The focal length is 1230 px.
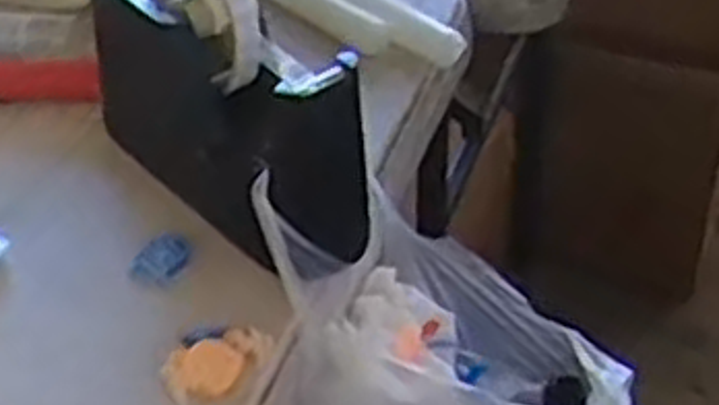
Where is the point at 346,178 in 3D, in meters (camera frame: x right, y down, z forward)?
(-0.007, -0.011, 0.590)

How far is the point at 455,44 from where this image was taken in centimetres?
70.6

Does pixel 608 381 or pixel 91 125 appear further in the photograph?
pixel 91 125

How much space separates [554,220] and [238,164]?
3.310ft

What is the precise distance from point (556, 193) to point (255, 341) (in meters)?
1.030

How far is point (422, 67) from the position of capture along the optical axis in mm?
710

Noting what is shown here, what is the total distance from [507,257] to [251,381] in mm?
1108

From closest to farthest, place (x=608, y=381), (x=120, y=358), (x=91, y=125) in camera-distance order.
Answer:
(x=120, y=358)
(x=608, y=381)
(x=91, y=125)

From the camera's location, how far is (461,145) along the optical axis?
3.725ft

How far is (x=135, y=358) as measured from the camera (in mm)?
546

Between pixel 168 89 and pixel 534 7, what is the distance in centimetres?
31.3

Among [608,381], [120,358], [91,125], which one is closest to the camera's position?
[120,358]

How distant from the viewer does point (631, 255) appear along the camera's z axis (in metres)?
1.577

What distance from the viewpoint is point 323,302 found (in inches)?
22.71

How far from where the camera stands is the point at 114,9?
2.002 ft

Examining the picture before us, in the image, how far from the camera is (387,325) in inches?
24.17

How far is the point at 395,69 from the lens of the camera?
28.15 inches

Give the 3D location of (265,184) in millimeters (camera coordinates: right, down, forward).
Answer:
(-43, -8, 558)

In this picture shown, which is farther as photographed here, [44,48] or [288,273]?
[44,48]

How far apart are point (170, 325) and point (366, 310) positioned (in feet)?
0.343

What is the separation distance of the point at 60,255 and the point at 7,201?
0.066m

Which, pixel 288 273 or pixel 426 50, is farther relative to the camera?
pixel 426 50

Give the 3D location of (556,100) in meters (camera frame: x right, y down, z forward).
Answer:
(0.227, -0.119, 1.448)
